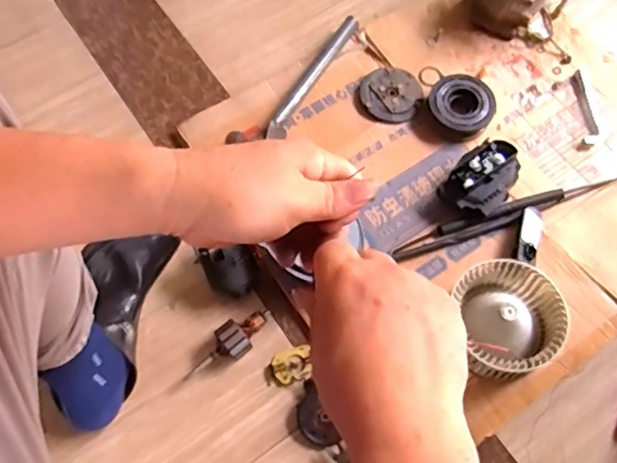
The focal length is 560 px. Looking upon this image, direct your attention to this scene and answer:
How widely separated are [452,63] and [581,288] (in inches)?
16.99

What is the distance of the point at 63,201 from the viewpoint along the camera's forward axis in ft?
0.984

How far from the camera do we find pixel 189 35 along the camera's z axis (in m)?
1.003

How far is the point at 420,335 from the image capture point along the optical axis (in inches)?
10.59

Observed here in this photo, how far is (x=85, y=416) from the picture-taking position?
680 mm

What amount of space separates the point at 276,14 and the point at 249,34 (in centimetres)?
6.6

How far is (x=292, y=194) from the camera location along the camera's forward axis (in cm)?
30.5

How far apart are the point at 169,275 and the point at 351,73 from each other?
45.2 centimetres

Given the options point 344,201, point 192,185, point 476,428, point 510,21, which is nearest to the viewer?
point 192,185

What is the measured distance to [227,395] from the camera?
74.3cm

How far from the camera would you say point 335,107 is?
91.5cm

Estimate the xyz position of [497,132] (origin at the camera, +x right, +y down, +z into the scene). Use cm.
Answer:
(30.5, -16.0, 90.1)

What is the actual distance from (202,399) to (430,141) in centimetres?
52.1

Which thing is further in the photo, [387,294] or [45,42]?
[45,42]

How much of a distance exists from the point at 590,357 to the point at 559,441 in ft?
0.387

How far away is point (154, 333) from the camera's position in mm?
779

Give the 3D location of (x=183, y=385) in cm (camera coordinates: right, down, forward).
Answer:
(-16.7, 20.5, 74.4)

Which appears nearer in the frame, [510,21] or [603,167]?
[603,167]

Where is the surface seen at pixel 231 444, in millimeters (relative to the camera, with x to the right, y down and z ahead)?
(-99, 274, 720)

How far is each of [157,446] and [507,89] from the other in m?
0.774

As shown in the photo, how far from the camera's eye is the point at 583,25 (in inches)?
39.65

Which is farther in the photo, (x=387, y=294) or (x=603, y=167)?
(x=603, y=167)

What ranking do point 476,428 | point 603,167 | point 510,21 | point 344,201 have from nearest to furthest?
point 344,201, point 476,428, point 603,167, point 510,21
